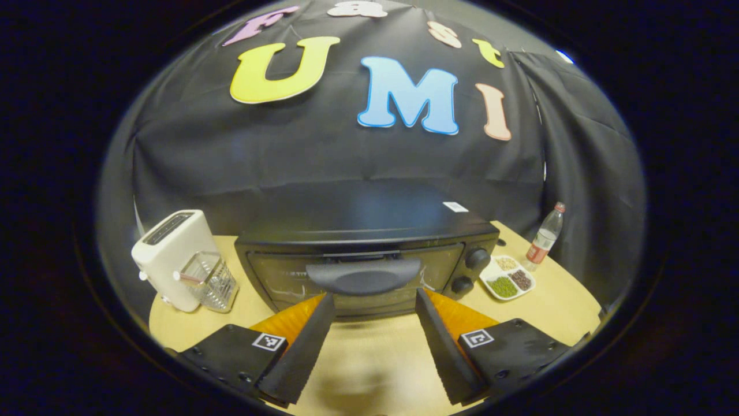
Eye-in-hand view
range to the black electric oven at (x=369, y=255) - 7.8in.
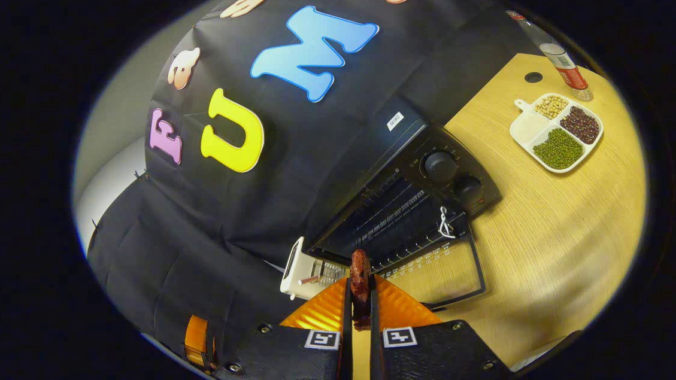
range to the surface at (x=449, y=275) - 8.1in.
